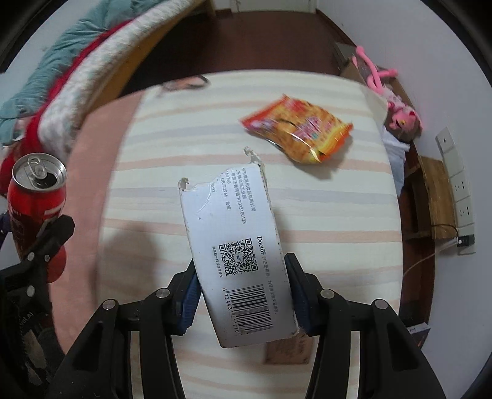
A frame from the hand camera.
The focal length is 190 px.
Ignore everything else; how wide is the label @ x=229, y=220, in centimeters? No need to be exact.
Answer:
4
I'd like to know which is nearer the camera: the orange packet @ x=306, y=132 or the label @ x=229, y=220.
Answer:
label
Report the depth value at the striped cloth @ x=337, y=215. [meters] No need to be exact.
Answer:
0.18
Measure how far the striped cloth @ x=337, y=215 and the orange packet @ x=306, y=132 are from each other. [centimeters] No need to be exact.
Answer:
9
